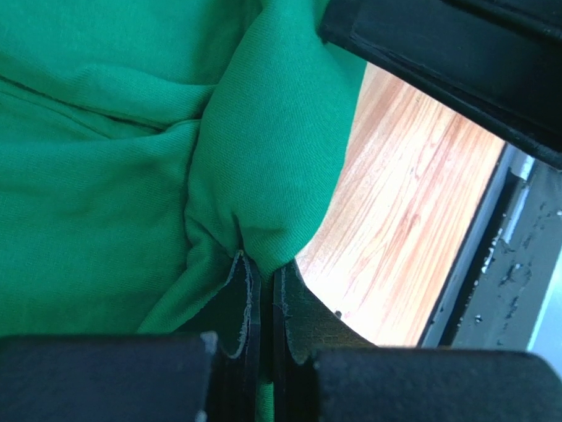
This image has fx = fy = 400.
Operator: What's the distance between the gripper's fingertips and the green cloth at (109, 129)?
Robot: Approximately 7.3 cm.
